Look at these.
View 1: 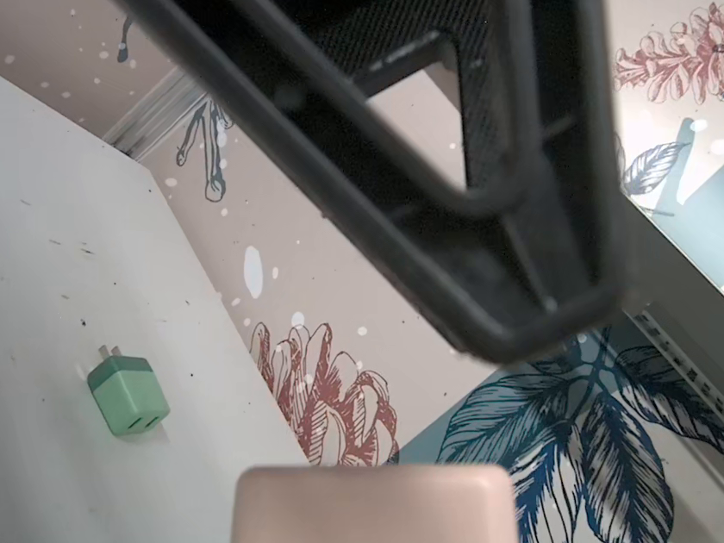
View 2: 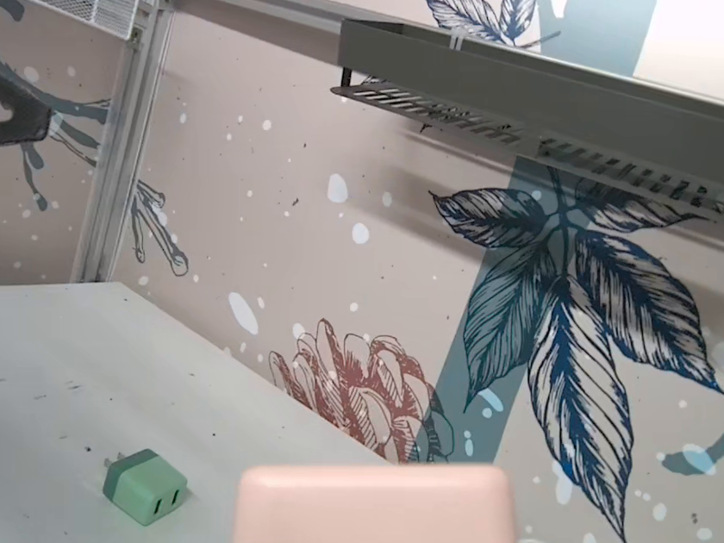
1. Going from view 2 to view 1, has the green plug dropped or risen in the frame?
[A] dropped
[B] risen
B
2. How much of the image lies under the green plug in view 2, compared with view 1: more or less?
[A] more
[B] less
B
